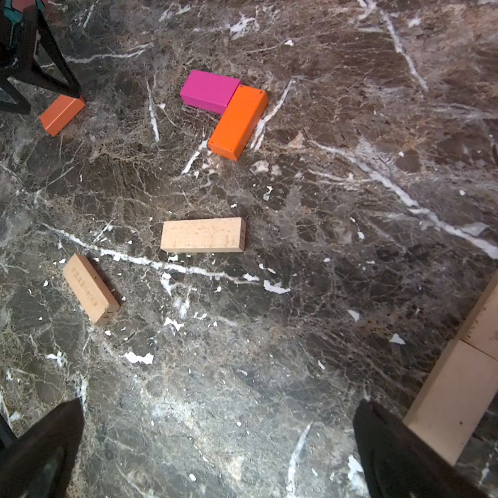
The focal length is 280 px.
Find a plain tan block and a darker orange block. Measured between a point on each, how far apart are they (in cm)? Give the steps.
Plain tan block: pixel (93, 294), depth ≈ 27.0 cm
Darker orange block: pixel (248, 102), depth ≈ 25.3 cm
Gap across the image ≈ 22.1 cm
Depth gap = 27.0 - 25.3 = 1.7 cm
Total distance = sqrt(gap across the image^2 + depth gap^2) = sqrt(22.1^2 + 1.7^2) = 22.2 cm
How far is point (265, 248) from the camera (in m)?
0.23
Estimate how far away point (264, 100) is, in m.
0.25
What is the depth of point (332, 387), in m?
0.19
